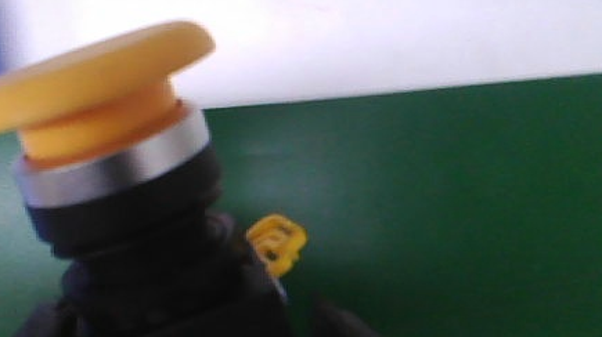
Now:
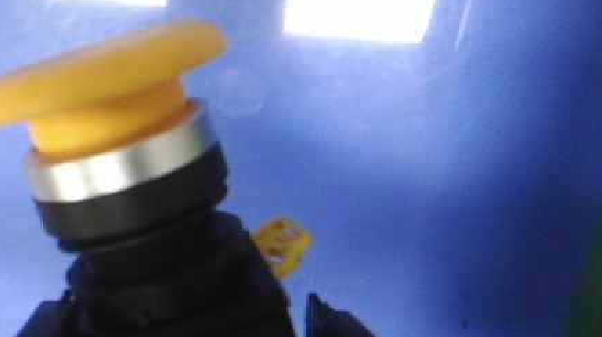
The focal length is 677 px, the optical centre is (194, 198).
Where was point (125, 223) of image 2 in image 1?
moved
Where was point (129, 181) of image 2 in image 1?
moved
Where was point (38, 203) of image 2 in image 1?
on the gripper
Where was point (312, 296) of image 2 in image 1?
on the gripper
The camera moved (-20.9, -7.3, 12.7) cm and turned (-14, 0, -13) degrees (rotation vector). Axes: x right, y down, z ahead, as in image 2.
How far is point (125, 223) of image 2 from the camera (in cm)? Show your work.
In image 1: it moved, so can't triangulate
Depth ≈ 10.0 cm
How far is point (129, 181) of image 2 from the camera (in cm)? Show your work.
In image 1: it moved, so can't triangulate
Depth ≈ 9.9 cm
